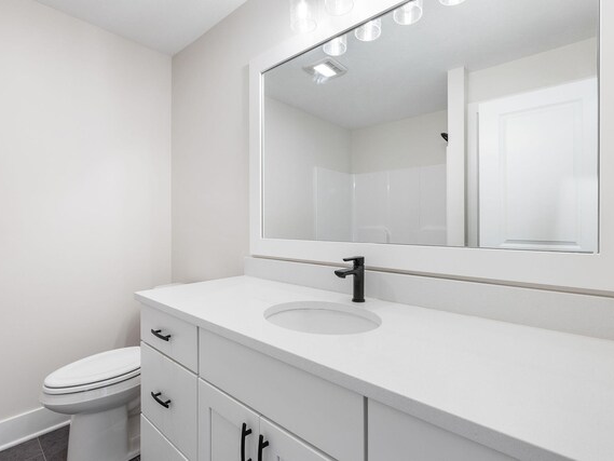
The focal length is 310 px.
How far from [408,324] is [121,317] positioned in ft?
6.60

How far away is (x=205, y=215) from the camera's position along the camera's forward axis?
6.65ft

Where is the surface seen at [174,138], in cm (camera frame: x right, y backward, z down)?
(-99, -233, -69)

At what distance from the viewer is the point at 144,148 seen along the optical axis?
7.26ft

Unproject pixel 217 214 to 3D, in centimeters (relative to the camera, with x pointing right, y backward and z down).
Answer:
(-56, -193, -10)

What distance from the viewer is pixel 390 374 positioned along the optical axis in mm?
555

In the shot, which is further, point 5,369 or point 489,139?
point 5,369

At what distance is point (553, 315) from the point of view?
2.53 feet

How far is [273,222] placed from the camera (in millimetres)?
1564

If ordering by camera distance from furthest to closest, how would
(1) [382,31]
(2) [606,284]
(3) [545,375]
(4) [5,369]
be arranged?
(4) [5,369] → (1) [382,31] → (2) [606,284] → (3) [545,375]

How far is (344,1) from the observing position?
118cm

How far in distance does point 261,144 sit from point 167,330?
99cm

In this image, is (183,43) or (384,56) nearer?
(384,56)

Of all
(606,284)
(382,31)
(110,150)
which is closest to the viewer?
(606,284)

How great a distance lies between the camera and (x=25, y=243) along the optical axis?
5.70ft

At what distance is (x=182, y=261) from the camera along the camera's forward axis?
7.34ft

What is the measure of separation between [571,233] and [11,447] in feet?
8.76

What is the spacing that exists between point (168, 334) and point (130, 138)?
163 cm

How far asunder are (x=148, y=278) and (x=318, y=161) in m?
1.60

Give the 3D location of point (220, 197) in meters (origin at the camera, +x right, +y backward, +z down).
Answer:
(-0.53, -1.90, -0.21)

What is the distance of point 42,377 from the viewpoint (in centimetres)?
179

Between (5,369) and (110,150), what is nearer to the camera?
(5,369)

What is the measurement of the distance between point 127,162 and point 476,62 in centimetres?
212
